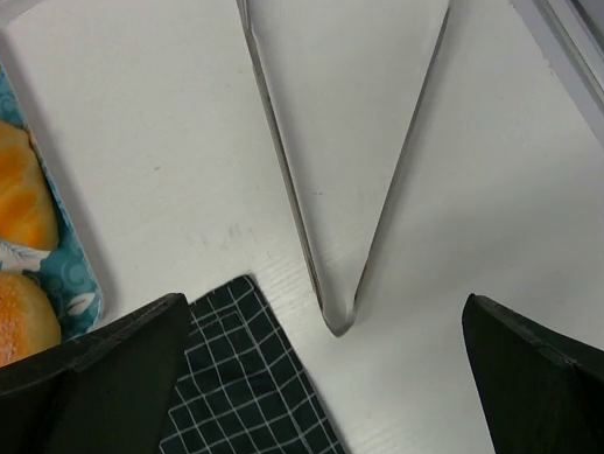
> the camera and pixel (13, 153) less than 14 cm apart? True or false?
false
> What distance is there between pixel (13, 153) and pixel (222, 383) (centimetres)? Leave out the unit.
21.2
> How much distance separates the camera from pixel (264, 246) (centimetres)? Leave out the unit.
32.2
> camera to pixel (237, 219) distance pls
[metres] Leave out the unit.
0.327
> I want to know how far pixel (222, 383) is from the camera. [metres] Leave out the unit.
0.314
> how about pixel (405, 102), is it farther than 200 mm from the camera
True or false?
true
